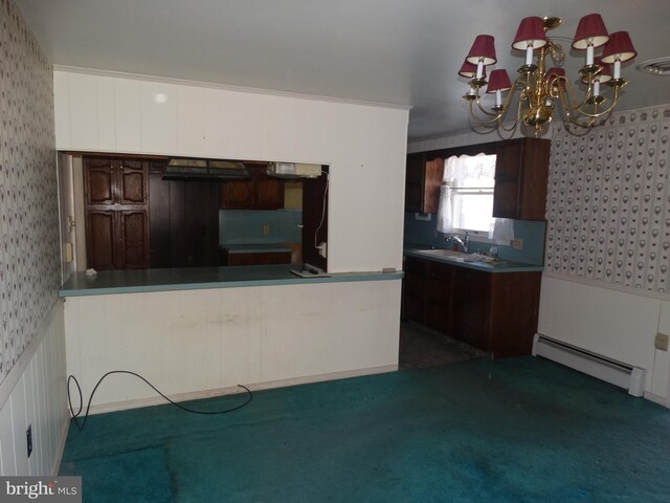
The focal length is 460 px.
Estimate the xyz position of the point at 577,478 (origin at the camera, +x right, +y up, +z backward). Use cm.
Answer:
(132, -124, -250)

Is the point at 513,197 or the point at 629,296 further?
the point at 513,197

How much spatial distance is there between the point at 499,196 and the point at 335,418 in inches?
110

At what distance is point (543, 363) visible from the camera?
170 inches

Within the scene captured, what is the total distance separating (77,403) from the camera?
9.98ft

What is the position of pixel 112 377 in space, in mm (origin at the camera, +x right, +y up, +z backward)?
(-1522, -863, -3137)

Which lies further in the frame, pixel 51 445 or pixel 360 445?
pixel 360 445

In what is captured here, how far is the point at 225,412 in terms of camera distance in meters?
3.16

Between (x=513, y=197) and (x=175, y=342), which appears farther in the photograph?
(x=513, y=197)

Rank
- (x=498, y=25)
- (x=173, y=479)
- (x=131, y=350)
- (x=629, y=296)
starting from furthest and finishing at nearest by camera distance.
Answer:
(x=629, y=296) > (x=131, y=350) > (x=173, y=479) > (x=498, y=25)

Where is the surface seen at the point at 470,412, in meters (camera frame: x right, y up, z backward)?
(0.96, -1.14, -3.26)

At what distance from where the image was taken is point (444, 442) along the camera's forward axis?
2.84 metres

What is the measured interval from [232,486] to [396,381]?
1.76 m

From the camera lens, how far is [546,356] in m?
4.40

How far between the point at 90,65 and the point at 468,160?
155 inches

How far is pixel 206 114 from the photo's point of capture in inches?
126

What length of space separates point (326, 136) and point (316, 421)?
211 cm

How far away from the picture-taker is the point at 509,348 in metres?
4.45

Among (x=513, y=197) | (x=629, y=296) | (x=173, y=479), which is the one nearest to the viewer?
(x=173, y=479)

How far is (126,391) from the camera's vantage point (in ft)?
10.4

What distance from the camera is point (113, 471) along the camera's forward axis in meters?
2.45

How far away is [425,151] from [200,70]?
3577mm

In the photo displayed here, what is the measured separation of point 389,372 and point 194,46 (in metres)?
2.91
